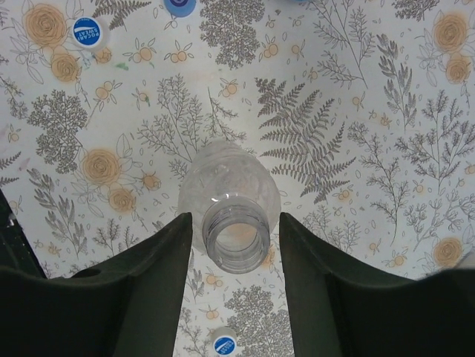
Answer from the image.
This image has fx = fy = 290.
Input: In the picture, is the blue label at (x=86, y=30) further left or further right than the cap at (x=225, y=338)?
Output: left
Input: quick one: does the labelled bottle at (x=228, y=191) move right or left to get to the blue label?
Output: left
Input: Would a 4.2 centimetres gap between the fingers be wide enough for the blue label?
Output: yes
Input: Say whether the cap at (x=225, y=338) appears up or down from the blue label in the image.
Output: down
